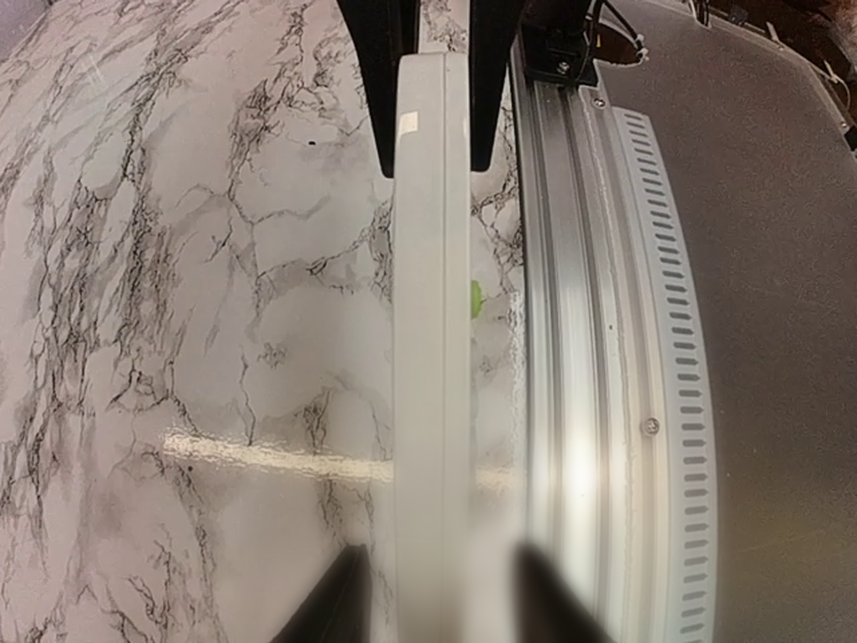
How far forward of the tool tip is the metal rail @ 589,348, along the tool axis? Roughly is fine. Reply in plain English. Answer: The metal rail @ 589,348 is 7 inches ahead.
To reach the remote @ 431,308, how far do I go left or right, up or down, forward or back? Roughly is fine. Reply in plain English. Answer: Move the gripper 0 inches left, 2 inches up and 1 inch forward.
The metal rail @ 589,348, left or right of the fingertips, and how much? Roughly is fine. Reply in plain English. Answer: Around 4 inches right.
